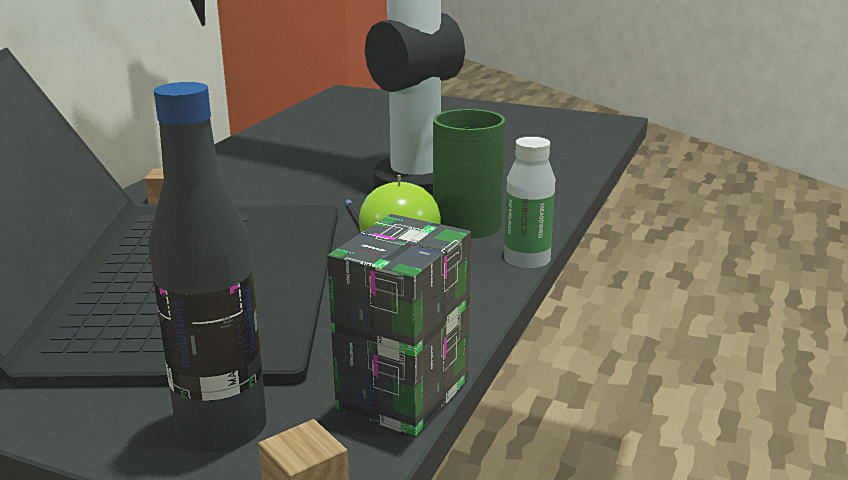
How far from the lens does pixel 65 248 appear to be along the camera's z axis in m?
0.76

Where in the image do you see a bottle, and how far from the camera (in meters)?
(203,283), 0.512 meters

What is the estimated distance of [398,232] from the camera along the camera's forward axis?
0.58m

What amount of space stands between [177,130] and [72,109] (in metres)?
0.81

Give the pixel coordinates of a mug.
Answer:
[469, 169]

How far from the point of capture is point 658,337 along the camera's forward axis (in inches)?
83.36

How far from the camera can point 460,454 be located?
171.4 cm

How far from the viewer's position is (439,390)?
1.944 ft

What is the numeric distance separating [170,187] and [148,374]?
183 millimetres

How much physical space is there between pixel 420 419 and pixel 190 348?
156 mm

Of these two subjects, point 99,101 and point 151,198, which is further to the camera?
point 99,101

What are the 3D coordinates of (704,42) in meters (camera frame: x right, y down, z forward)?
(1.099, -0.774, 3.409)

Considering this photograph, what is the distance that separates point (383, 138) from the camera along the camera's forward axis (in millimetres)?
1159

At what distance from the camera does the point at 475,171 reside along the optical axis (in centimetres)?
83.4

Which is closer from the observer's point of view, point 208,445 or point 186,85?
point 186,85

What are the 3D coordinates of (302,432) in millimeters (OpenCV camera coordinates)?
(-72, 115, 518)

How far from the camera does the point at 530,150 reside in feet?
2.50

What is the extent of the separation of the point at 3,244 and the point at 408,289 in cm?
36.2

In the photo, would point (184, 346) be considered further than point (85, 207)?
No
